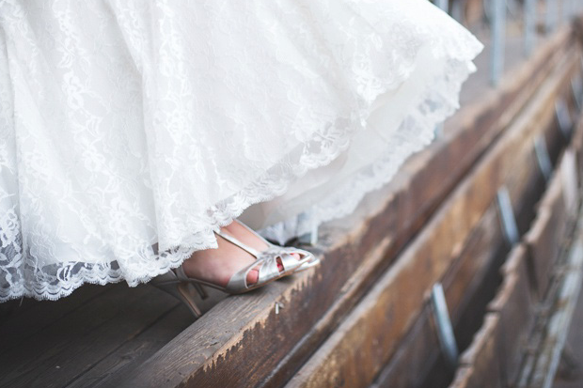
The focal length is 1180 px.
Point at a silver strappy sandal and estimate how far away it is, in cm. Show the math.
Location: (236, 280)
Endpoints: (151, 284), (306, 257)
Apparent size = √((306 − 151)² + (284 − 257)²) = 157 px
Physical size ≈ 22.0 cm
Distance = focal length × physical size / apparent size = 1180 × 22.0 / 157 = 165.4 cm
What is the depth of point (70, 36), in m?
1.527
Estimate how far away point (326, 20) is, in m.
1.575
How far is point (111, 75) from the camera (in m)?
1.540
